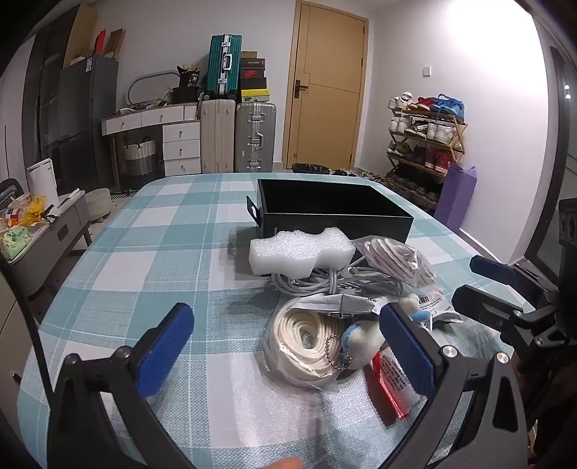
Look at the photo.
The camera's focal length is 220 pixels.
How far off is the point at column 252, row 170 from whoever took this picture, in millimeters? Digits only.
1906
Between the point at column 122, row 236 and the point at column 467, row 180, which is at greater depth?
point at column 467, row 180
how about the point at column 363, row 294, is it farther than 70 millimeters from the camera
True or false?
True.
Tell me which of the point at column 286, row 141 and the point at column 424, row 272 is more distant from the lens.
point at column 286, row 141
